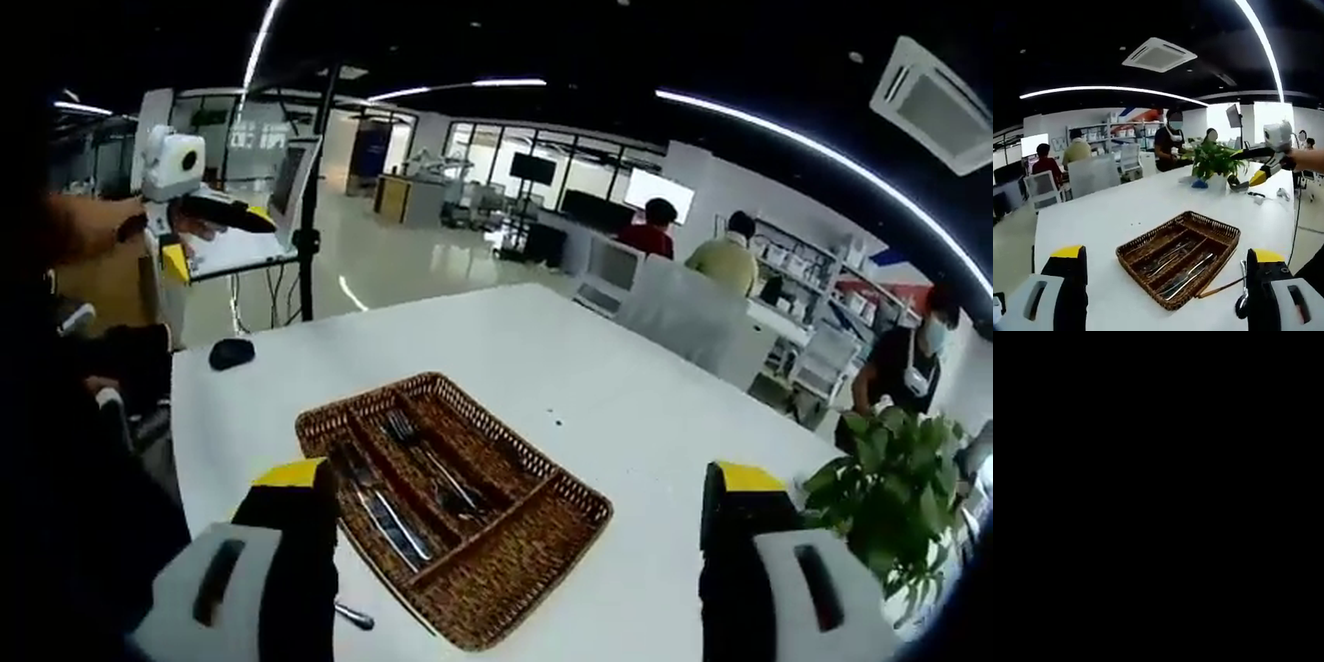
Question: distance camera the white table at [1105, 214]
Give it in inches. Return JSON.
Answer: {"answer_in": 27.7}

Question: For this photo, is the spot at [1190, 275] or the spot at [1086, 229] closer to the camera? Return JSON.
Answer: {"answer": "spot at [1190, 275]"}

Question: What depth would a depth sensor at the camera report for the potted green plant at [1214, 162]? Give it in inches. Return JSON.
Answer: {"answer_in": 31.6}

Question: What's the range from the camera to the brown wicker cutlery tray at [1215, 222]? Give it in inches. Return JSON.
Answer: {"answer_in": 19.1}

Question: Is the camera more than 49 inches away from the spot at [1170, 204]? Return JSON.
Answer: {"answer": false}

